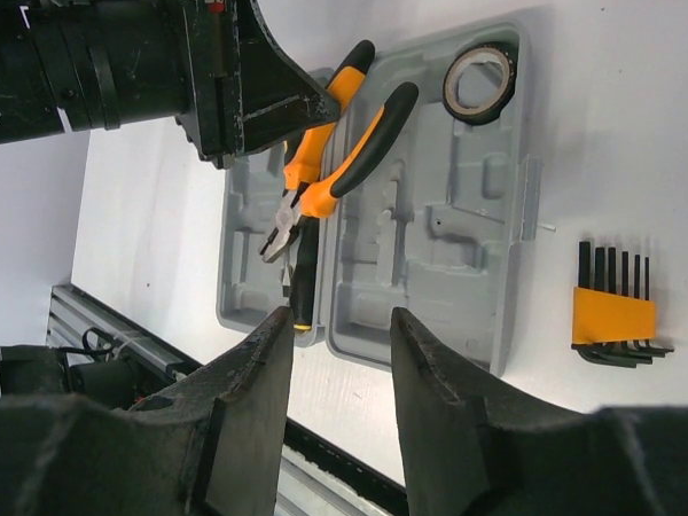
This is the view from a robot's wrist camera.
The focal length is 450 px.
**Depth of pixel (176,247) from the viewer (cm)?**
47.7

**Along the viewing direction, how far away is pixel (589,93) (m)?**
0.230

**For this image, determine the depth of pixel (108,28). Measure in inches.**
7.4

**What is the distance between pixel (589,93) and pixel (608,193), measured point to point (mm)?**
54

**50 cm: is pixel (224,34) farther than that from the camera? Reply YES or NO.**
NO

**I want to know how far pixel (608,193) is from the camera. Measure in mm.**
221

